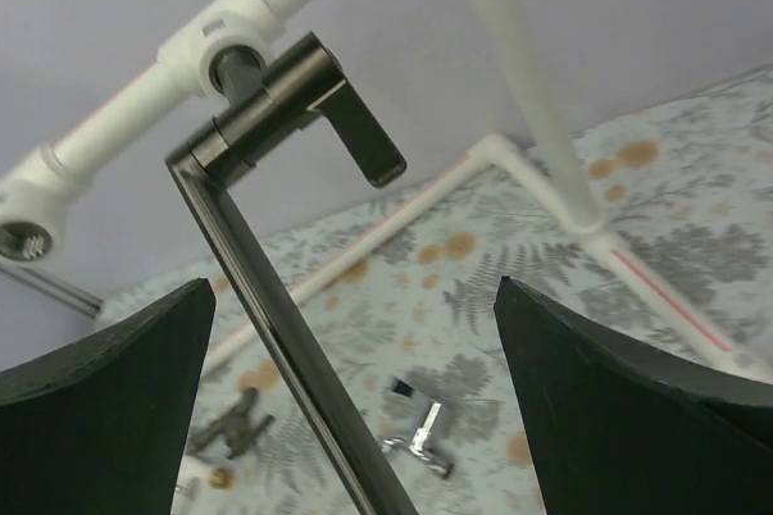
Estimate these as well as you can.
The distance from the camera to the short faucet at <418, 443> comes out to 47.2 cm.
The side-to-side move that centers the gripper on the short faucet at <418, 443> is 5.8 cm right.
